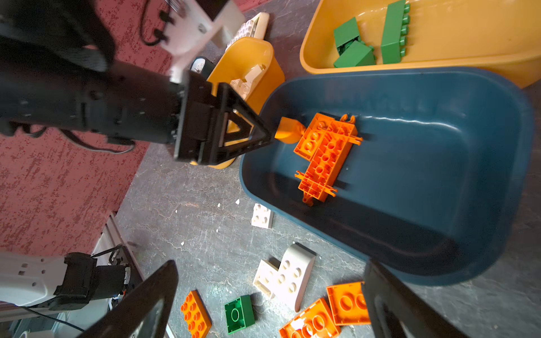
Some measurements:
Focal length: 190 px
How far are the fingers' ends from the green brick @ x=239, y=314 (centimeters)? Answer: 20.3cm
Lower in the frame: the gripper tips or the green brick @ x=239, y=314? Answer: the green brick @ x=239, y=314
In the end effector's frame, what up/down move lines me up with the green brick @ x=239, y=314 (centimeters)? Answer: down 18.4cm
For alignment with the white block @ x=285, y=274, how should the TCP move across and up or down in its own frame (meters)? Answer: right 0.021m; down 0.123m
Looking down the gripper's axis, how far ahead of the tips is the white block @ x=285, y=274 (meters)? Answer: 0.087m
